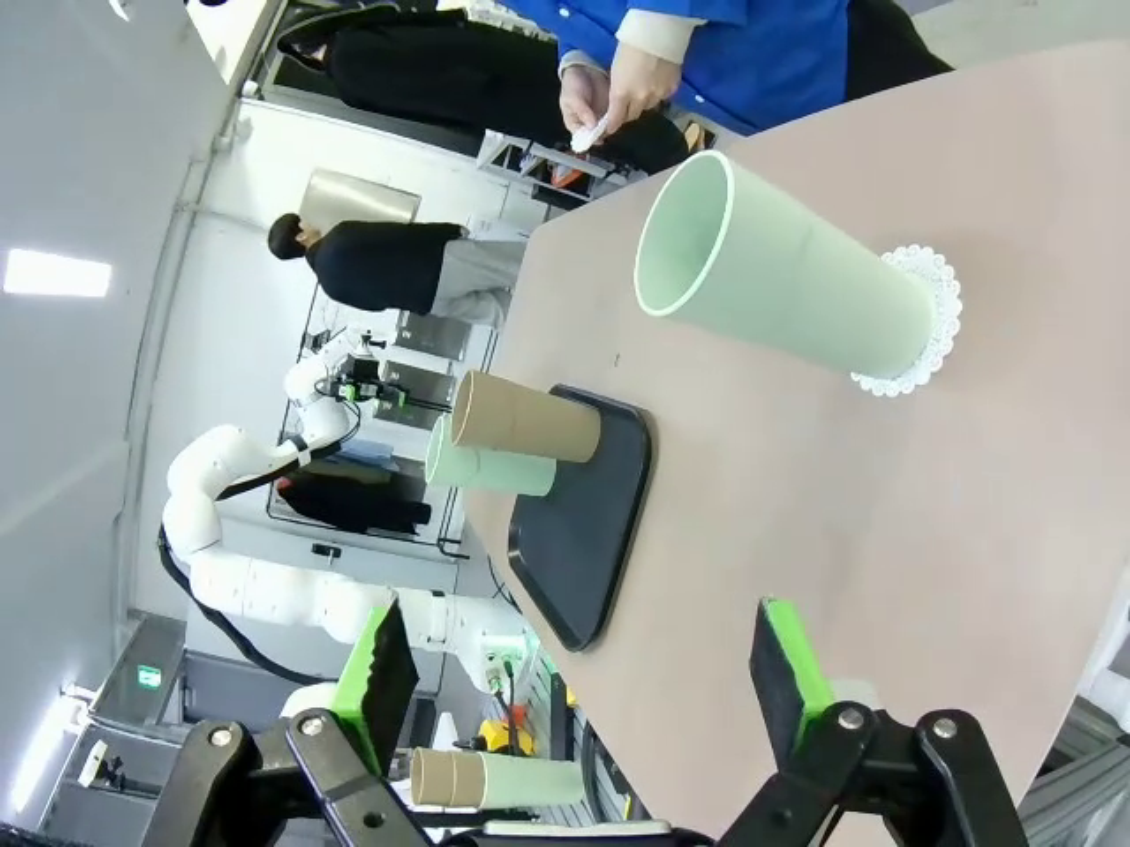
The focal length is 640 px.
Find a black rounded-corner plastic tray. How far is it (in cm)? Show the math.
Position in the image: (571, 533)
Opposite edges: (545, 616), (610, 402)
Apparent size = sqrt((610 - 545)^2 + (616 - 402)^2) = 224 px
True size: about 25.8 cm
Depth = focal length * true size / apparent size = 640 * 25.8 / 224 = 73.7 cm
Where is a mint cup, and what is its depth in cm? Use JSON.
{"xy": [735, 260], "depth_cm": 26.6}
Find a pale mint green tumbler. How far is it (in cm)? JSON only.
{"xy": [452, 466], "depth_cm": 76.8}
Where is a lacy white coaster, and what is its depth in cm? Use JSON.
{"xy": [915, 260], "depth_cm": 34.3}
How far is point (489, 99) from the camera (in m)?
2.154
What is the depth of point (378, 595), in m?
1.043
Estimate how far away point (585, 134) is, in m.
0.723
